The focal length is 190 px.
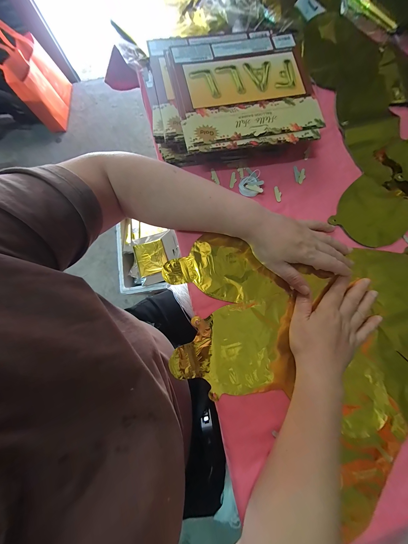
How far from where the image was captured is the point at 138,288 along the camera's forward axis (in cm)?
76.0

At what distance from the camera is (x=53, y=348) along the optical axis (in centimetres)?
14.1

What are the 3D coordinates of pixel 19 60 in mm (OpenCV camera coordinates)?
(-1001, -1148, 1043)

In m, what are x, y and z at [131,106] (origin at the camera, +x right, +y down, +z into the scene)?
(-0.457, -1.046, 1.214)

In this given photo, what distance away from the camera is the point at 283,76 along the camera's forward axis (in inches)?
11.03

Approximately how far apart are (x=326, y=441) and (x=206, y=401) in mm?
207

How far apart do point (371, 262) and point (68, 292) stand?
39.4 cm

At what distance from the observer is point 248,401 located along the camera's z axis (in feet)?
0.807

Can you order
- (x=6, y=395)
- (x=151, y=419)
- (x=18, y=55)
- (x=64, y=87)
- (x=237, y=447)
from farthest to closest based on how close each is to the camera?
(x=64, y=87) → (x=18, y=55) → (x=237, y=447) → (x=151, y=419) → (x=6, y=395)

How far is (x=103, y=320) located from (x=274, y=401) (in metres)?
0.233

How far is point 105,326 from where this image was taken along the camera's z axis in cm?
17.6

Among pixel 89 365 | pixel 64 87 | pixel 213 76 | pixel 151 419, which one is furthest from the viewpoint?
pixel 64 87

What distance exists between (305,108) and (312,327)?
1.009 ft

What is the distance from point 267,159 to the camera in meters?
0.313

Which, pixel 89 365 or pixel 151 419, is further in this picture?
pixel 151 419

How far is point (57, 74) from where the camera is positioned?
1192 mm

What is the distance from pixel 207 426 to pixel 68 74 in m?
2.148

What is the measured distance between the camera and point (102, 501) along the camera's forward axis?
0.475 ft

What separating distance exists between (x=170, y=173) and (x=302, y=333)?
0.864 feet

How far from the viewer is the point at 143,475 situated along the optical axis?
0.165 m

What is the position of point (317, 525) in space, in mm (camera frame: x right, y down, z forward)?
(97, 218, 165)

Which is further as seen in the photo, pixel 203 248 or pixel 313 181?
pixel 313 181

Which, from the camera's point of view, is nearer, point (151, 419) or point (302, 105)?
point (151, 419)
